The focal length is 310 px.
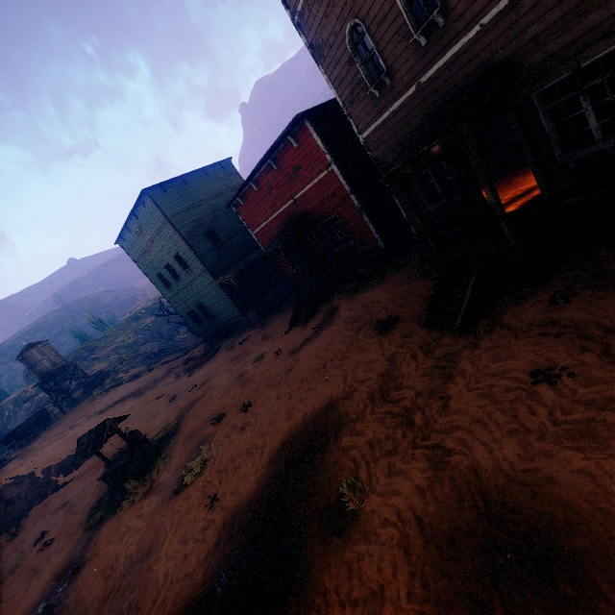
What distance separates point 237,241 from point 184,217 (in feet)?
13.2

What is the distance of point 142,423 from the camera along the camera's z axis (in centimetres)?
1723

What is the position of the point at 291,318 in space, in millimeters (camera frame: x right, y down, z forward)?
(-797, 555, 15453)

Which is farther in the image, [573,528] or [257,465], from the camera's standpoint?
[257,465]

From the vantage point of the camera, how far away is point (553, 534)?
319cm

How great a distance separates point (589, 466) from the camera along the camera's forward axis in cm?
348

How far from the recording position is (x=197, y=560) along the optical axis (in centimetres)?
592

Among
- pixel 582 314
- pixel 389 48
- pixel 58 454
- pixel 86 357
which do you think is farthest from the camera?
pixel 86 357

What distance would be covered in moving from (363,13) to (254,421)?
11.5 meters

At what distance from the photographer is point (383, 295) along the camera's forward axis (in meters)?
10.8

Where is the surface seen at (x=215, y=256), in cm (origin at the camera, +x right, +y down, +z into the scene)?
(-646, -362, 2164)

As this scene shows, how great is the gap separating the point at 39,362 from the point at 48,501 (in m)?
16.2

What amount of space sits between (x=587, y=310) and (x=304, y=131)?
36.3ft

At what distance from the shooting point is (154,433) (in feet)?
48.5

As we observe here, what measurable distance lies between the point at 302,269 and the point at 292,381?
9.09 m

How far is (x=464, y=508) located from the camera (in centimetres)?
389

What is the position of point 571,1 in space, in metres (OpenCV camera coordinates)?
(4.27, -4.95, 4.98)

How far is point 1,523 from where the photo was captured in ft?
50.1

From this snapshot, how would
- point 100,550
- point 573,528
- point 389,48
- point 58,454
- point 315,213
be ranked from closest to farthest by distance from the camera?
point 573,528 < point 389,48 < point 100,550 < point 315,213 < point 58,454

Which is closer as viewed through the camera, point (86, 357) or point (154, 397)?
point (154, 397)

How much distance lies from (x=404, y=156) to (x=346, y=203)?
6065 mm

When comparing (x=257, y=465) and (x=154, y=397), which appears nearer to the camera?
(x=257, y=465)

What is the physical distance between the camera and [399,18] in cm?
722
